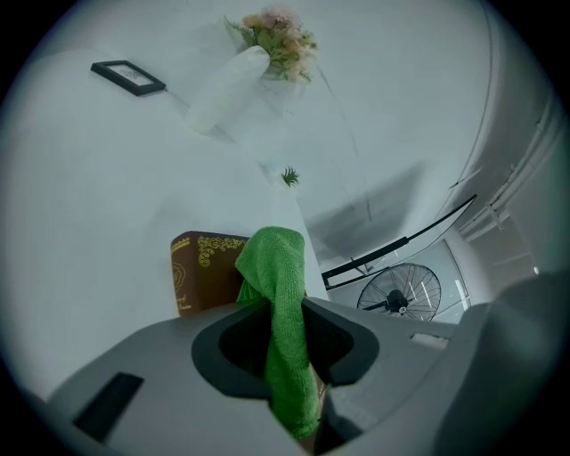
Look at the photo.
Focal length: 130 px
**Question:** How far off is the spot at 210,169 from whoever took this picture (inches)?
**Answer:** 8.5 in.

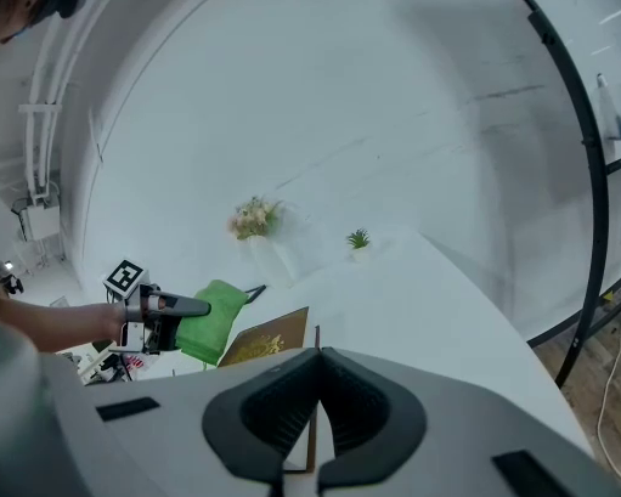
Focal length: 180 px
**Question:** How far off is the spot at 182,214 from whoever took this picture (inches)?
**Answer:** 30.0 in.

